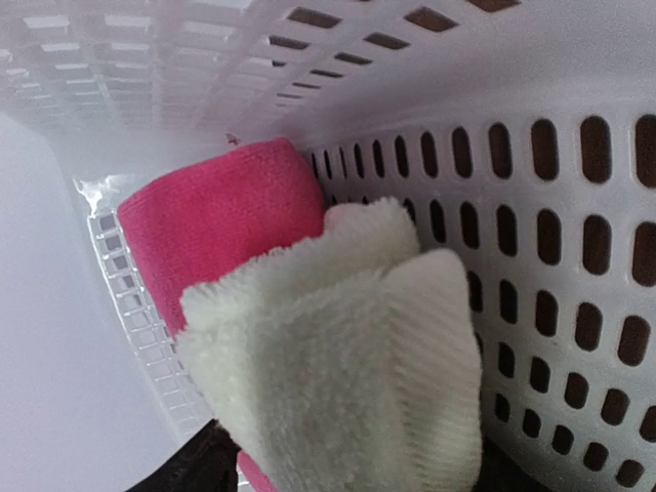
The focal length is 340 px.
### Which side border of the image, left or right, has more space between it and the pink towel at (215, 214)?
right

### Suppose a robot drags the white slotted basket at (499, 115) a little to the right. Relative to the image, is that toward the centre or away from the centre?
away from the centre

